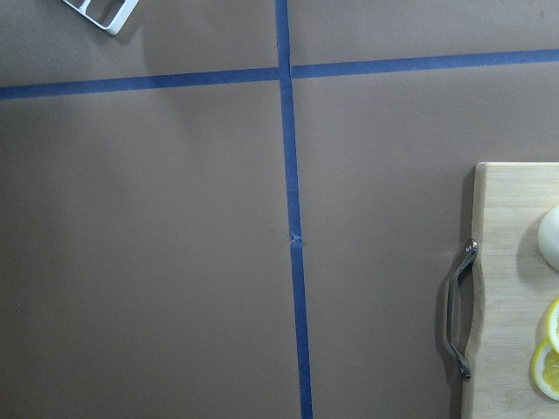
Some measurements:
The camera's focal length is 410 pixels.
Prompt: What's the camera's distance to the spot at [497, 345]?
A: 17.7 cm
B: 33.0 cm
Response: B

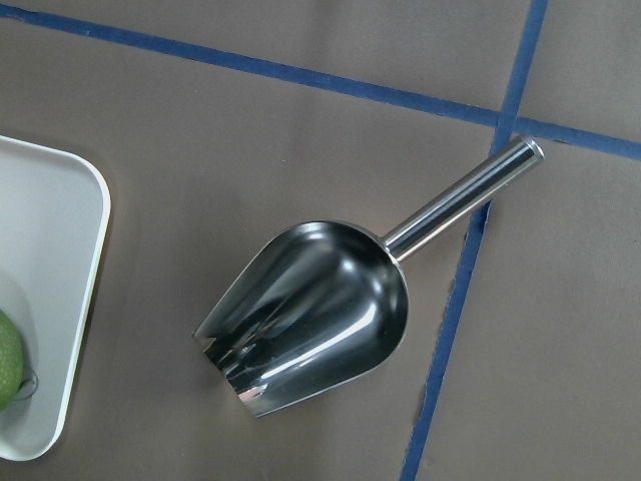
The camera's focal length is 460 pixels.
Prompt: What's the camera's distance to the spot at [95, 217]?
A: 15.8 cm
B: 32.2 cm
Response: B

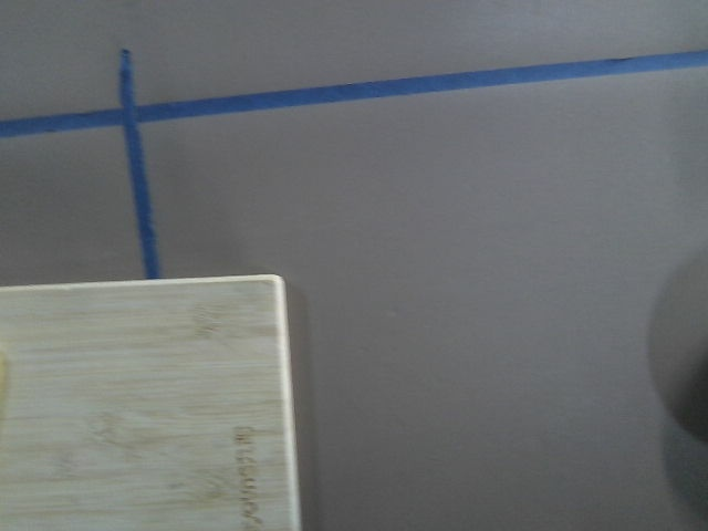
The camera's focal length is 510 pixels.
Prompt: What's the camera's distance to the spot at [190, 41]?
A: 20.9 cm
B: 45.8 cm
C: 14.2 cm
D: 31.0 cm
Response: D

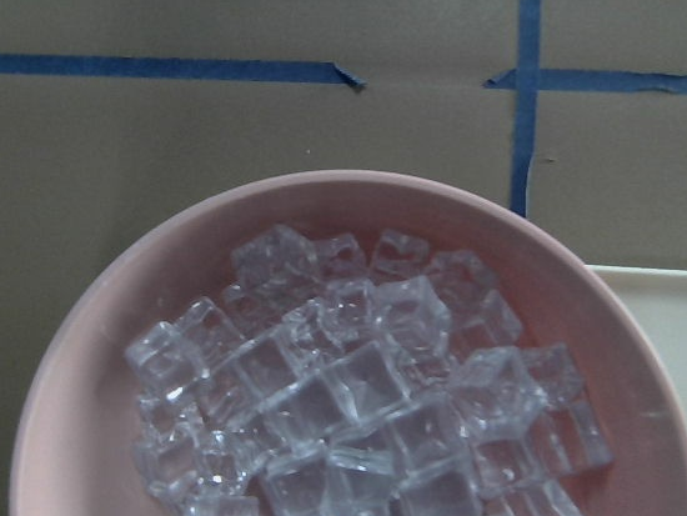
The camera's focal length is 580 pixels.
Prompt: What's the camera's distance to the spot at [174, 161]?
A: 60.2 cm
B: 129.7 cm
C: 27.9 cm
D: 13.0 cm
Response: C

